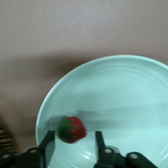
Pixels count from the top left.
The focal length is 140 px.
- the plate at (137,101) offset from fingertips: 8 cm to the right, 4 cm up, 2 cm forward
